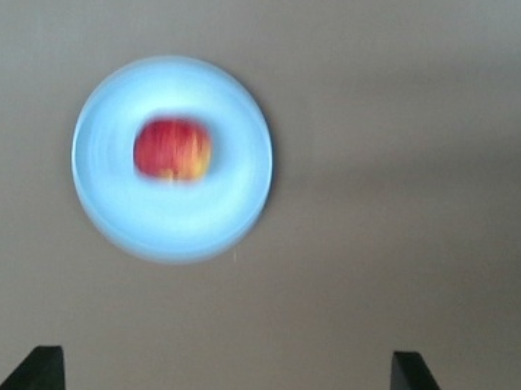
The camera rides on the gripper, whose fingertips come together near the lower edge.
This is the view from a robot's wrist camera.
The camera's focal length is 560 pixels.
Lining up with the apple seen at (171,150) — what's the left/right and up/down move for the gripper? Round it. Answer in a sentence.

To point right at the apple seen at (171,150), I need to shift 3 inches to the left and 2 inches up.

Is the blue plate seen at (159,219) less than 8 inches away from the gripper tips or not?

No

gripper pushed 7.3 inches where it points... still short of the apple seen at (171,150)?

Yes

